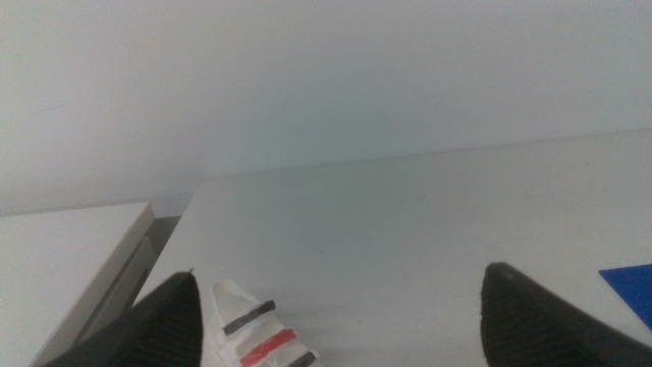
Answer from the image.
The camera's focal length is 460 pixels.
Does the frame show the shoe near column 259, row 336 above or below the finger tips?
Below.
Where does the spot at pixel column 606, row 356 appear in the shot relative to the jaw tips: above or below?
Below.
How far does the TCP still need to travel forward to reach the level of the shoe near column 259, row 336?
13.9 centimeters.
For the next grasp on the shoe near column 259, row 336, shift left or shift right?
Left.
